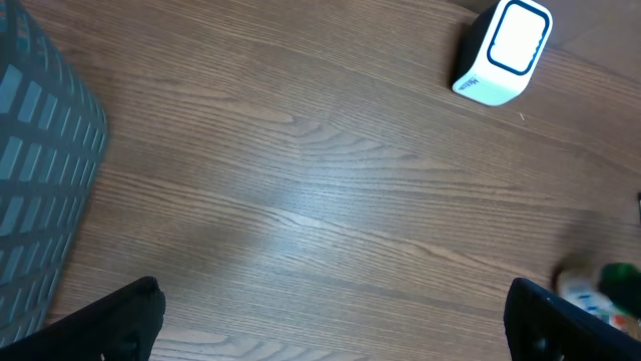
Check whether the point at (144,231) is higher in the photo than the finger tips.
Yes.

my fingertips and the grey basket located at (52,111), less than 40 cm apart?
Yes.

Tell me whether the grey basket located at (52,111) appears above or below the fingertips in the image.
Above.

